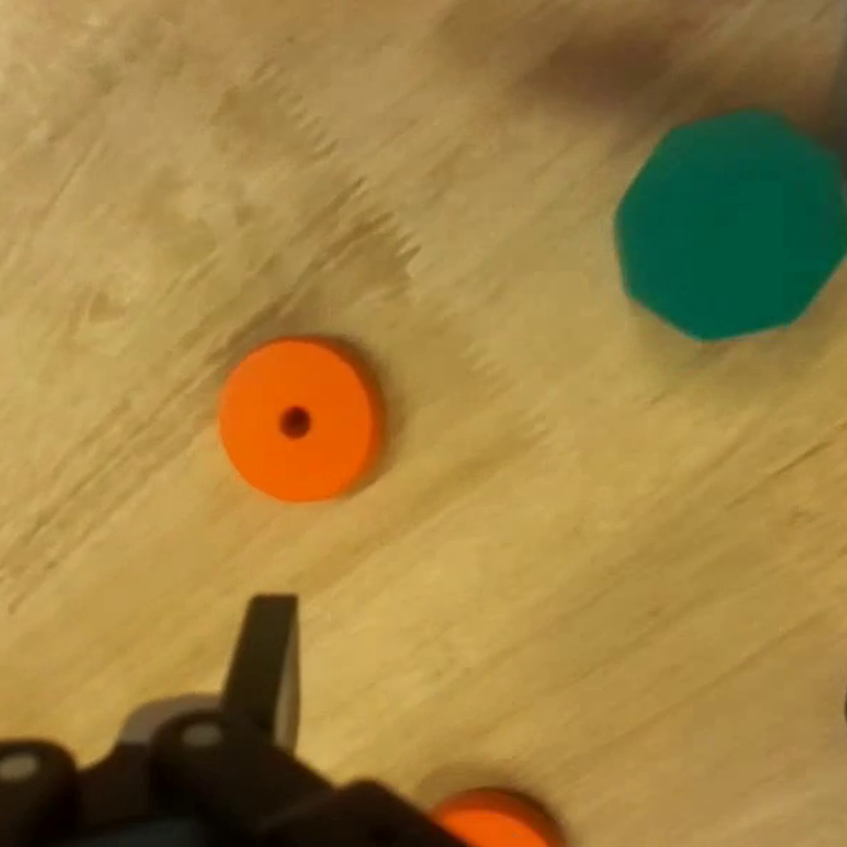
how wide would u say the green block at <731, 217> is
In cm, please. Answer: 3.7
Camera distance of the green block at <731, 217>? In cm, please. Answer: 17.6
